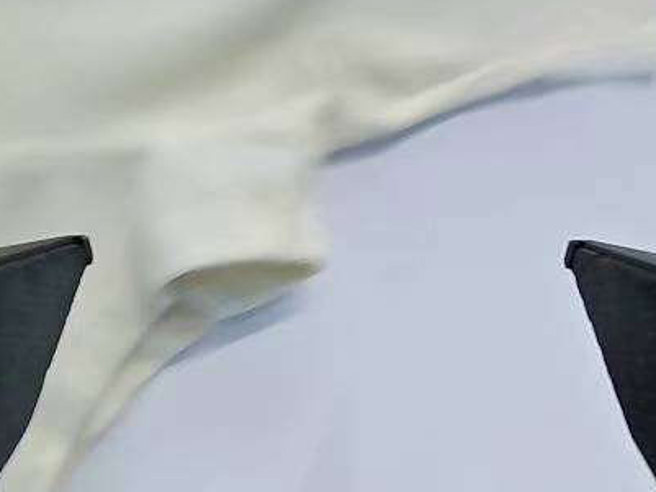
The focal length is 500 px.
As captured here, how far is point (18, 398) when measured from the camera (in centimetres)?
8.1

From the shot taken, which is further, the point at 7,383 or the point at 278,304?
the point at 278,304

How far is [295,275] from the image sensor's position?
6.13 inches

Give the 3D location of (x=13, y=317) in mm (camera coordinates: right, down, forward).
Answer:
(-49, 11, 78)

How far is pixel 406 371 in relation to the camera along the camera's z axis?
0.179 metres

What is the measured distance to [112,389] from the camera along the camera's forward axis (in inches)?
5.50

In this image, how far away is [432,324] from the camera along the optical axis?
0.187 metres

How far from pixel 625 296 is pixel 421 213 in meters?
0.110

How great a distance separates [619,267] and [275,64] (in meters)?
0.118

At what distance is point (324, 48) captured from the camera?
16.8cm

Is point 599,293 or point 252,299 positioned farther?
point 252,299

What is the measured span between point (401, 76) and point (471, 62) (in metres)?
0.040

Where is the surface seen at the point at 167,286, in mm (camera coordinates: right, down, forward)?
(-44, 11, 137)

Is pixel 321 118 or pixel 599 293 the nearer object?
pixel 599 293

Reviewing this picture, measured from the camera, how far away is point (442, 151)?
19.5cm

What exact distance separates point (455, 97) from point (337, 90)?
5.8 centimetres

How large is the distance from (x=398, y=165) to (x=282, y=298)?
0.068 meters

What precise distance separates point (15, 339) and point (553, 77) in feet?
0.783

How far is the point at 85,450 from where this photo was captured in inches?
5.31

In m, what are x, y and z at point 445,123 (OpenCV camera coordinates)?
(0.047, -0.050, 0.197)

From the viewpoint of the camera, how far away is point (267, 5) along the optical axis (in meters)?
0.157
